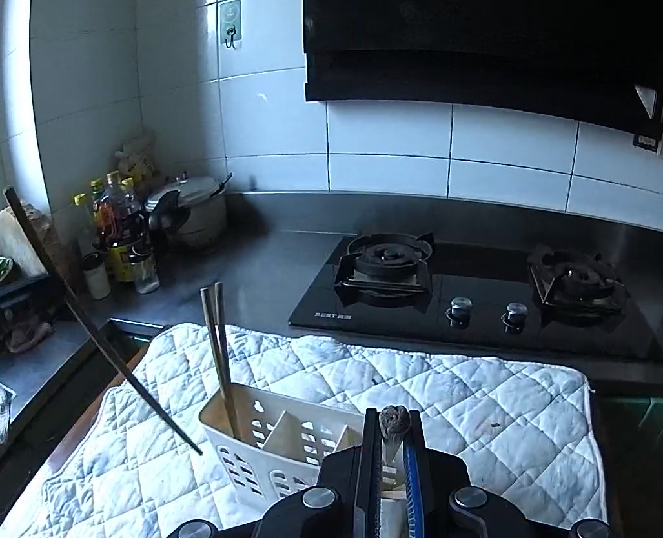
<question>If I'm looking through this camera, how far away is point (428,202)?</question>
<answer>Estimated at 1.027 m.</answer>
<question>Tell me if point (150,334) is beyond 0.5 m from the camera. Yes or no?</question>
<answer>yes</answer>
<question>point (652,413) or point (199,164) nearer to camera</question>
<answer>Point (652,413) is nearer the lens.</answer>
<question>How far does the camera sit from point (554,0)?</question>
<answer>Roughly 0.637 m.</answer>
